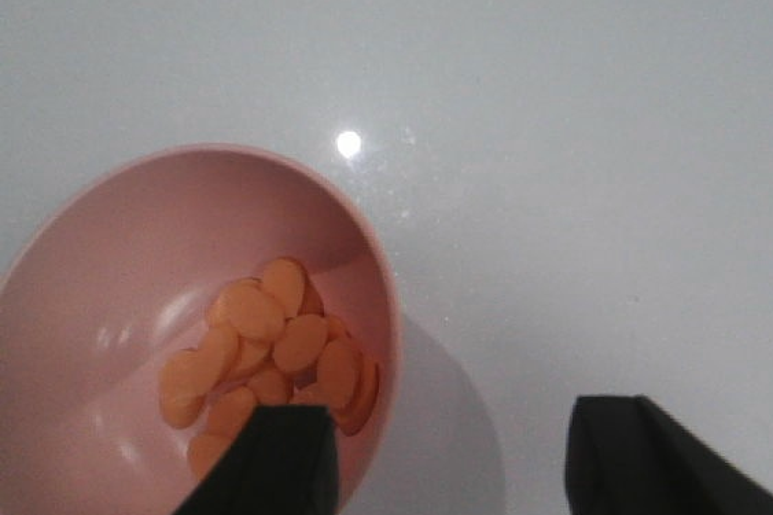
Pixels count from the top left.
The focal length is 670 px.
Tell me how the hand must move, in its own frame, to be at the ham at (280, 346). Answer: In the end effector's frame, the offset from the fingertips to the ham at (280, 346) is 5.9 cm to the left, 4.0 cm down and 11.6 cm forward.
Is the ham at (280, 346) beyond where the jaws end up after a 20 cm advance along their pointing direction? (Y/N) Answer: N
